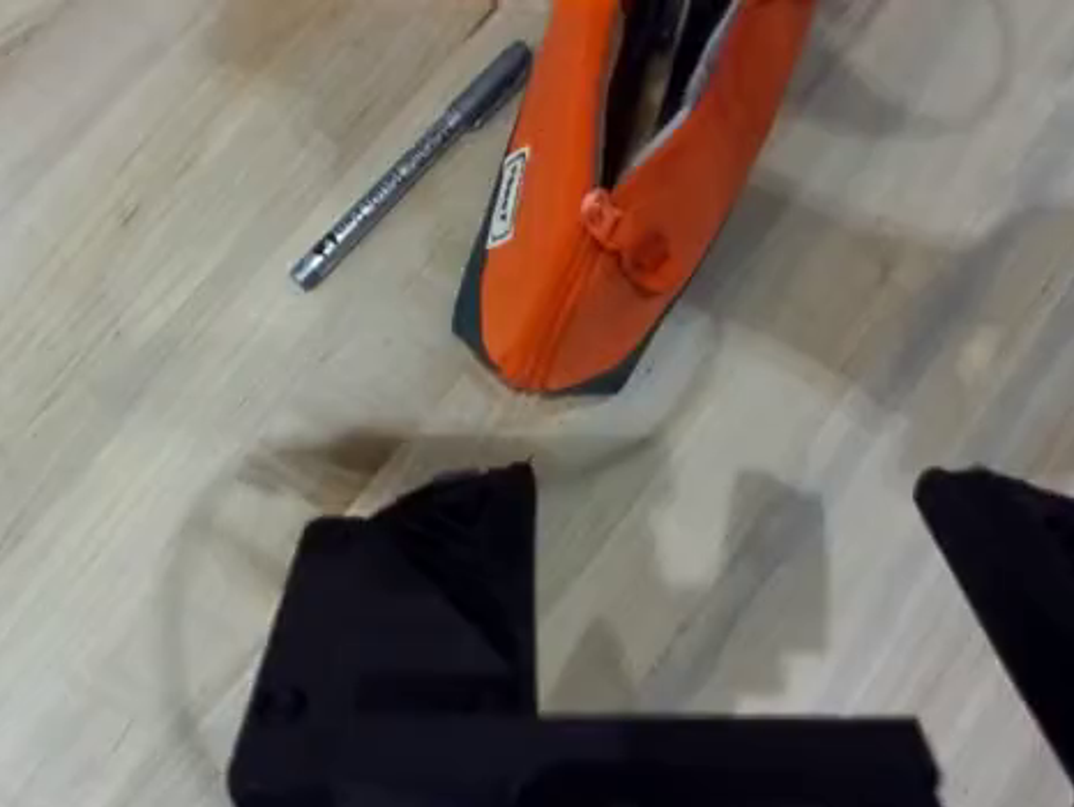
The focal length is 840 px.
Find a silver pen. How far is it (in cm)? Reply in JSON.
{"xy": [494, 84], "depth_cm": 36.2}
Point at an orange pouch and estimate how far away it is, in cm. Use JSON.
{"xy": [598, 234], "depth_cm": 26.7}
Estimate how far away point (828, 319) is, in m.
0.371
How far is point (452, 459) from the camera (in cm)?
34.7
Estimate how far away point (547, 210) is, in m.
0.277
